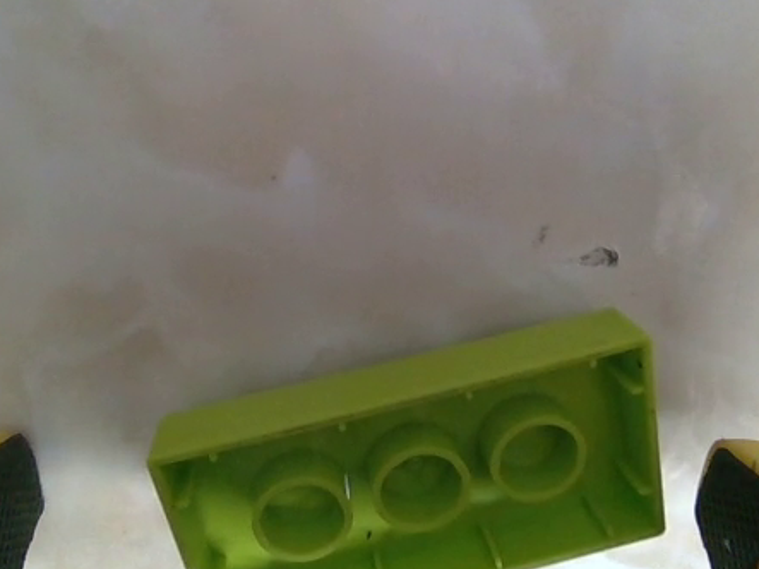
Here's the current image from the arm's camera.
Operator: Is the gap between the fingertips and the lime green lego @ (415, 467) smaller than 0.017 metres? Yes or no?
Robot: yes
